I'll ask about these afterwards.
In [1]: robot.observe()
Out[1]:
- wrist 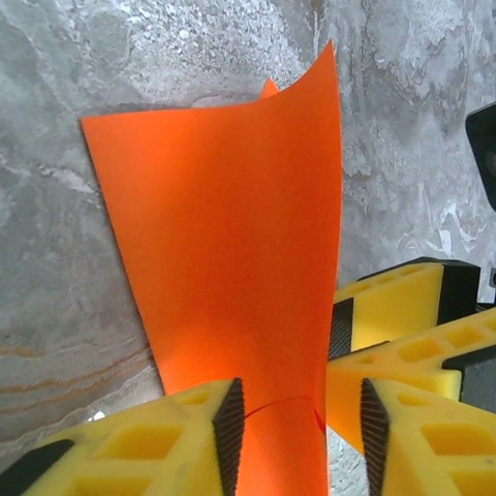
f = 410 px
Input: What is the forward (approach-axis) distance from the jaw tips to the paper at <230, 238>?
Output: Around 3.3cm.
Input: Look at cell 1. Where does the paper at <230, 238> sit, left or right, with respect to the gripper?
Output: Left.
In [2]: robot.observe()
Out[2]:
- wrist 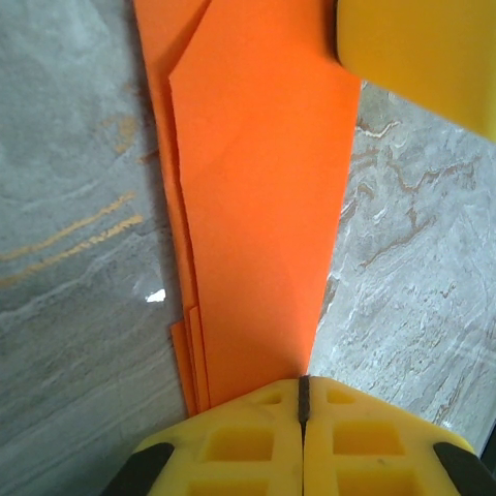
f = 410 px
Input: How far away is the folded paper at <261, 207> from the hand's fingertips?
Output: Around 4.6cm.
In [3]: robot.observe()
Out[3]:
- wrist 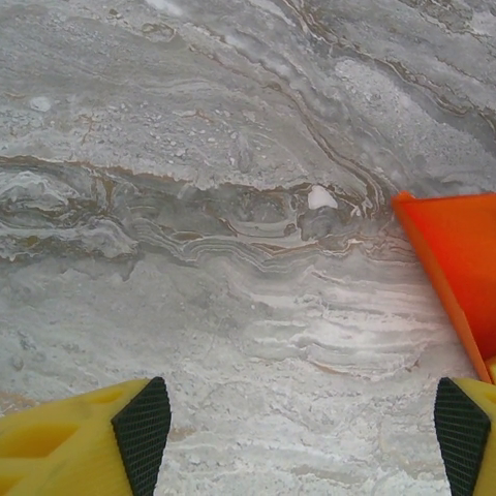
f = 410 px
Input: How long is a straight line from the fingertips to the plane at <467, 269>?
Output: Around 20.0cm.
